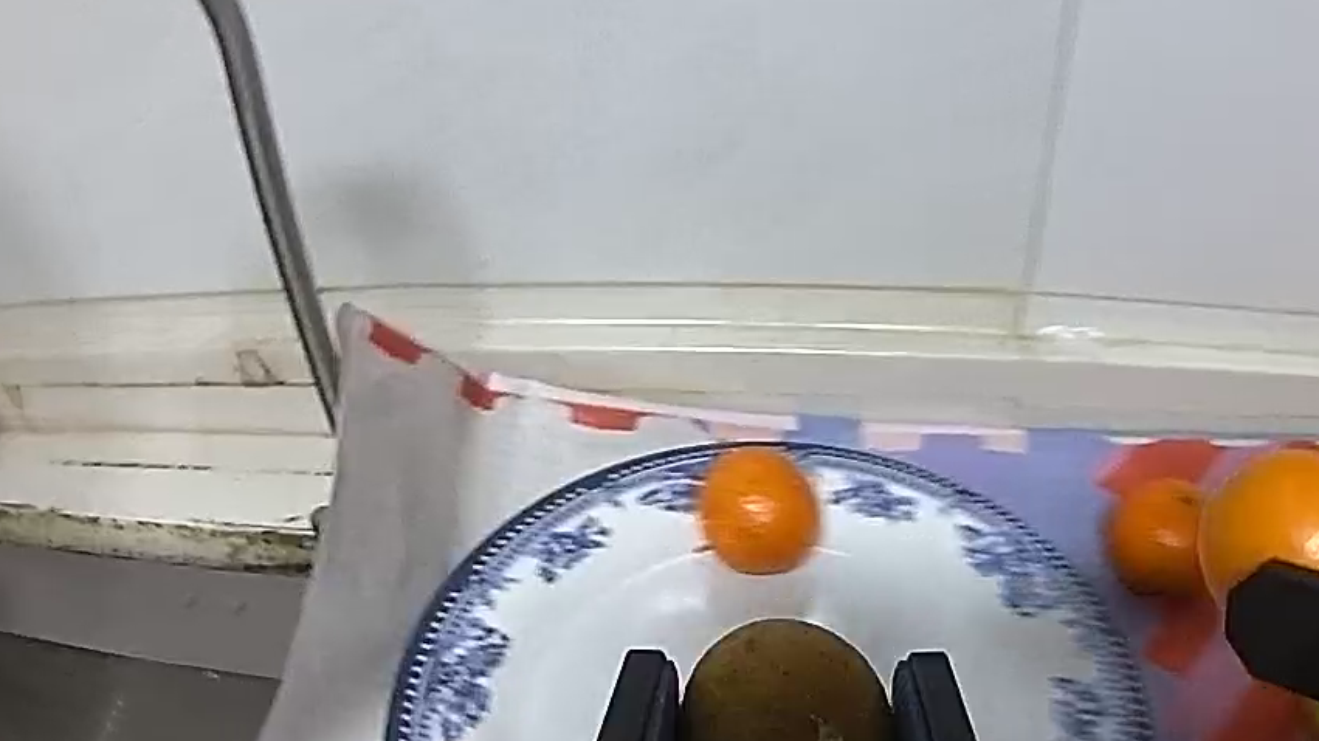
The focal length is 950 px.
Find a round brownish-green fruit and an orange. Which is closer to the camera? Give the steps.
Round brownish-green fruit: at (781, 703), depth ≈ 11.1 cm
Orange: at (757, 493), depth ≈ 29.8 cm
Comparison: 11.1 < 29.8
Closer to the camera: round brownish-green fruit
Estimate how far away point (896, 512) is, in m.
0.329
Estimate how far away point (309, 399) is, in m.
0.359
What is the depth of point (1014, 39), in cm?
28.1
